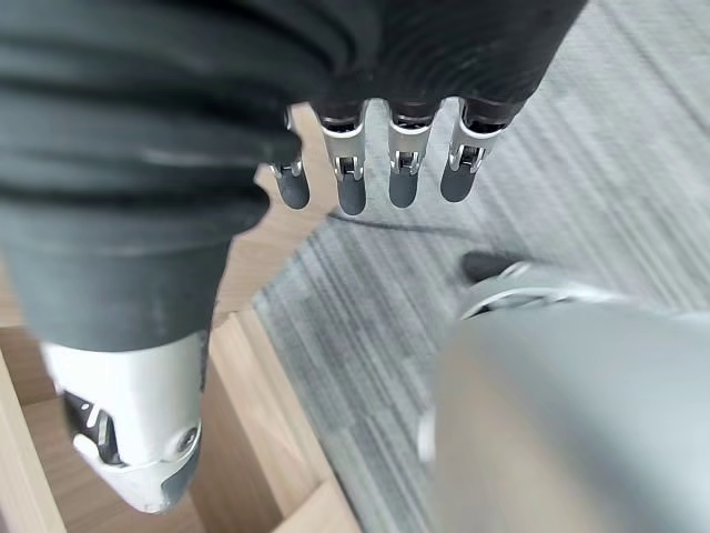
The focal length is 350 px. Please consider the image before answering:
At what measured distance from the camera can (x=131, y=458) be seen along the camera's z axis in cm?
6.5

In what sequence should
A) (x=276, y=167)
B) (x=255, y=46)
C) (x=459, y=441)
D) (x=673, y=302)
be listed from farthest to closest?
(x=673, y=302) → (x=459, y=441) → (x=276, y=167) → (x=255, y=46)

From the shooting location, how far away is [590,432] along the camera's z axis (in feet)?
0.46

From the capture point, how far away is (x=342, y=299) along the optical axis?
75.7cm

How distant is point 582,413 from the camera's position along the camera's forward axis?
0.14 metres

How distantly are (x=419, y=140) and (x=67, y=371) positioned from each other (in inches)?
5.49

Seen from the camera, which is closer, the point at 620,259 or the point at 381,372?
the point at 620,259

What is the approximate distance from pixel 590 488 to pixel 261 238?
0.57 metres

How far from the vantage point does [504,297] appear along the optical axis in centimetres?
22.6

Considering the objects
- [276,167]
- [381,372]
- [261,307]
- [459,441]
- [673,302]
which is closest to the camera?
[276,167]

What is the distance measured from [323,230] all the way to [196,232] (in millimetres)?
734

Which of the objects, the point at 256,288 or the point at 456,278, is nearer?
the point at 456,278

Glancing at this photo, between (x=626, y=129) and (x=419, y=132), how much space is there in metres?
0.62

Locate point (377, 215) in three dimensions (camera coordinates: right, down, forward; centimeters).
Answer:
(8.6, -13.6, 72.4)

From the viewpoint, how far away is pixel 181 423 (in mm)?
70

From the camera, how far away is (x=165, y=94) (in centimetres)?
4.0

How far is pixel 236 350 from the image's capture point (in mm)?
788

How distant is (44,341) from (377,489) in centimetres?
79.5

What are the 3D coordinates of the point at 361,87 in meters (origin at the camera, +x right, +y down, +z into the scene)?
(0.005, -0.039, 0.070)

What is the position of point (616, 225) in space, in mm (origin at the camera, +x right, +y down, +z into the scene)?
(444, -89, 559)

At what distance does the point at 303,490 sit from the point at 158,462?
75.0 centimetres

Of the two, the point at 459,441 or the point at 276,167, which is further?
the point at 459,441

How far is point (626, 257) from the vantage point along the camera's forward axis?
553mm
